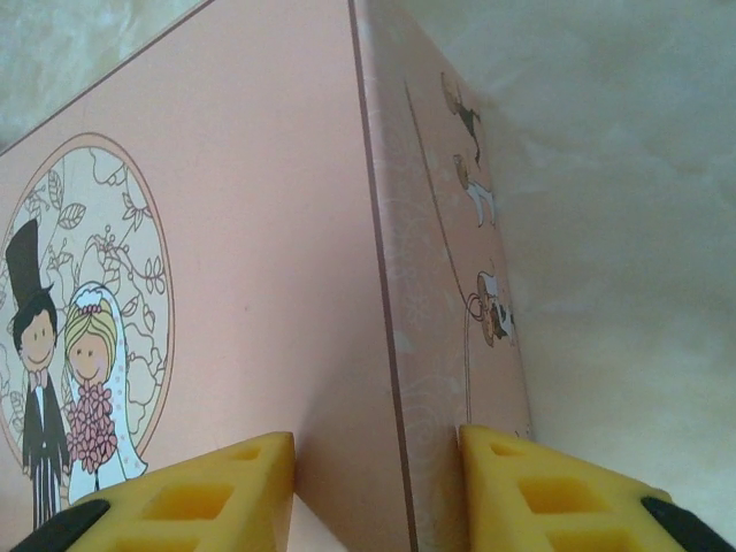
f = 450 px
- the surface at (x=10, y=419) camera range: 16.2 cm
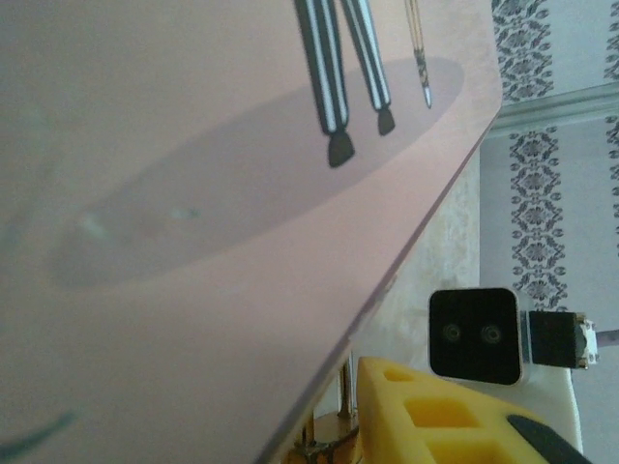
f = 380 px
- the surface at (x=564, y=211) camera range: 58.5 cm
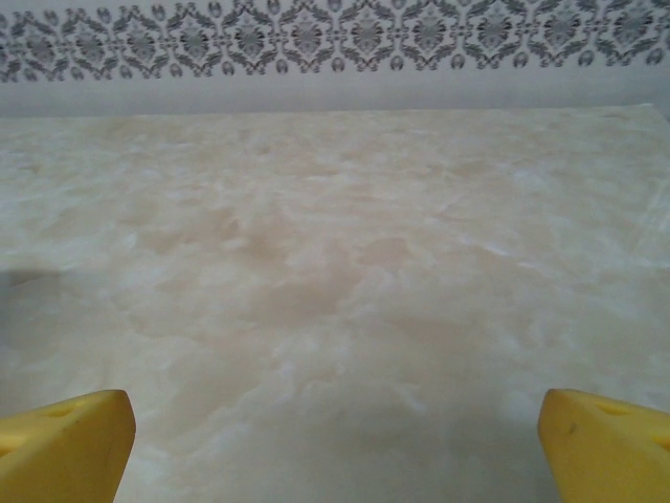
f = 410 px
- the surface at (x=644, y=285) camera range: 23.6 cm
